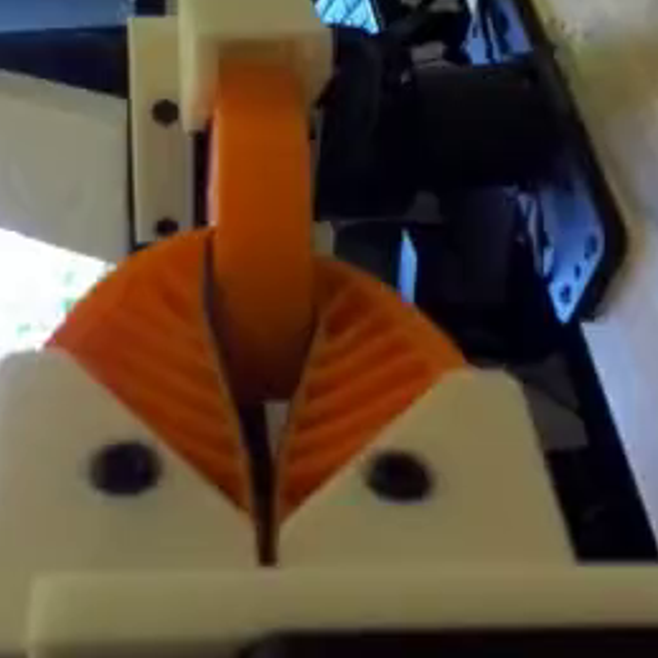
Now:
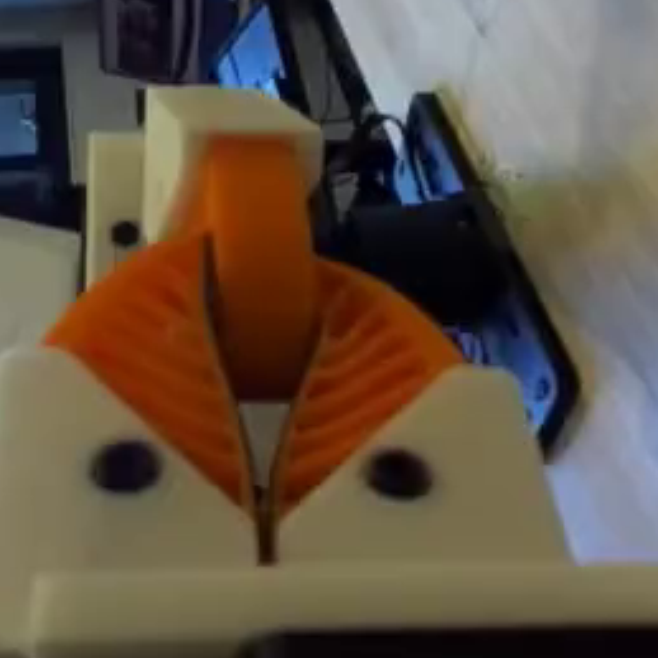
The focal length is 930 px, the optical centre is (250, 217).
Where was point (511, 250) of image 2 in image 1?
[574, 112]
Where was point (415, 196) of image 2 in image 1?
[484, 57]
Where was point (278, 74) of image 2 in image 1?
out of view
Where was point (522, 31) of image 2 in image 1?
out of view
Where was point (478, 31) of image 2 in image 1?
out of view
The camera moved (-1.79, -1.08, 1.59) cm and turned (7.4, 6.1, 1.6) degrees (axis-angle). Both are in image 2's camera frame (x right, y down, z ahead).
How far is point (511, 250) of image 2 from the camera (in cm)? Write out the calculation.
In image 1: (574, 112)
Lens distortion: small
Corrected for the turn = (574, 112) rotated by (-7.4, -6.1, -1.6) degrees = (463, 227)
Parallax in x = 463 - 511 = -48 px
Pixels from centre = 463 - 250 = 213 px
Depth = (focal length * move right - pixels from centre * move ahead) / parallax = (930 * (-1.79) - 213 * 1.59) / (-48) = (-1664.7 - 338.67) / (-48) = -2003.37 / (-48) = 41.7 cm
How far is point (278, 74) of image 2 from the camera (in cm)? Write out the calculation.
In image 1: out of view, so can't triangulate
Depth: about 76.4 cm
